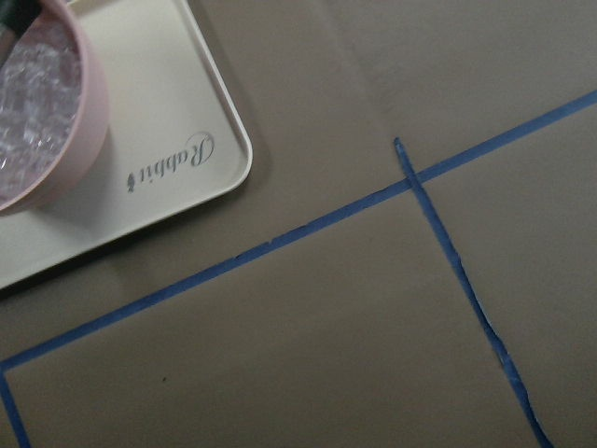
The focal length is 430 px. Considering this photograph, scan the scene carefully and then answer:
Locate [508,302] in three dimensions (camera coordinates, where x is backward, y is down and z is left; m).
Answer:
(-0.353, 0.062, -0.171)

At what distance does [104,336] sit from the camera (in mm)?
376

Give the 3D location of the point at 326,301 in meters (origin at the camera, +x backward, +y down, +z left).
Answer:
(-0.365, 0.063, -0.024)

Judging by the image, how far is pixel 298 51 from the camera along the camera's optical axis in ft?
1.261

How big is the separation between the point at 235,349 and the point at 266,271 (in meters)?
0.071

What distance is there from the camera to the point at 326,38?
38.4cm

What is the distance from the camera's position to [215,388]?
0.366 meters

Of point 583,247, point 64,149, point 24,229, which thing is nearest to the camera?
point 64,149

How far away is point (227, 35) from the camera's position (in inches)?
15.36

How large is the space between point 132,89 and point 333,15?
7.51 inches

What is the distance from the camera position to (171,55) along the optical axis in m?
0.389

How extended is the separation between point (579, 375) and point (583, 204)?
0.138m

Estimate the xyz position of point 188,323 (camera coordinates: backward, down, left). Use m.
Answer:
(-0.372, 0.083, 0.094)

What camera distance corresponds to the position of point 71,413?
373 mm

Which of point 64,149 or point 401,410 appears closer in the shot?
point 64,149

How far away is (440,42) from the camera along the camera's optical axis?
37.6 cm

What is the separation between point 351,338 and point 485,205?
0.157 meters

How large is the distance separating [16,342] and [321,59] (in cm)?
36.7

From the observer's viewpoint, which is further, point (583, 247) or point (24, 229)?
point (24, 229)

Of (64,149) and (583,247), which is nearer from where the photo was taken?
(64,149)

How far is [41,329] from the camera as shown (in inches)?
15.00

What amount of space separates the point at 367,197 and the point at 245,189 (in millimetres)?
106

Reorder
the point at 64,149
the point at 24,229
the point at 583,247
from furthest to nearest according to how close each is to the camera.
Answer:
the point at 24,229 → the point at 583,247 → the point at 64,149
